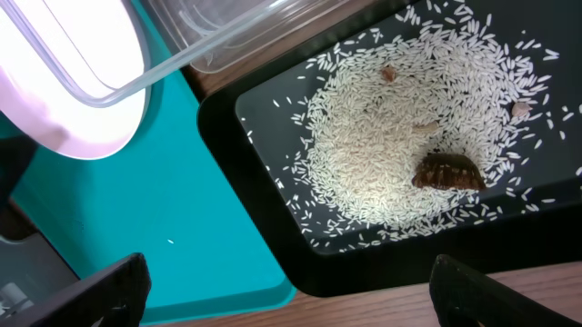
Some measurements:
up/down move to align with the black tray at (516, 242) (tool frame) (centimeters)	6.8 down
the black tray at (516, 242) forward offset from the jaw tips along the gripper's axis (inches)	3.8
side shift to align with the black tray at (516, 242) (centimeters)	16.3 to the right
